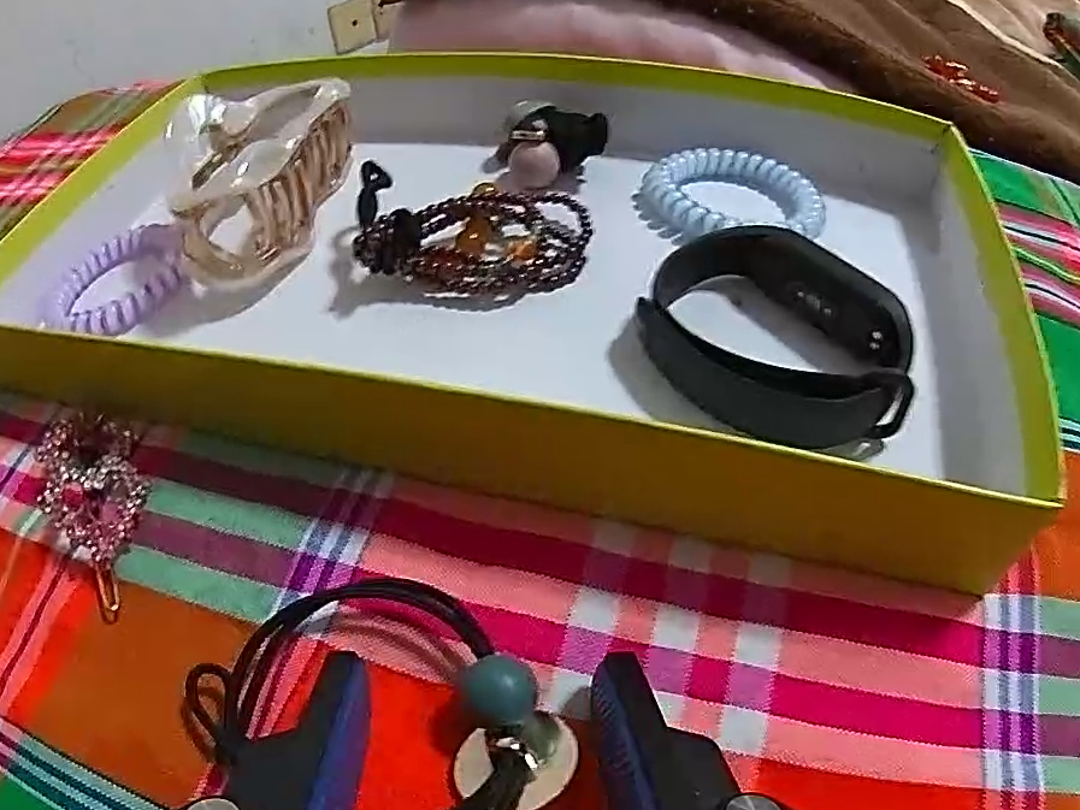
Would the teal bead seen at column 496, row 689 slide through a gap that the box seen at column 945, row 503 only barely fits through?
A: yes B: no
A
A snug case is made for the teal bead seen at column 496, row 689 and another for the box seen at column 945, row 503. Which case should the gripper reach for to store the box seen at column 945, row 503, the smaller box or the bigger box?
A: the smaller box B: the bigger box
B
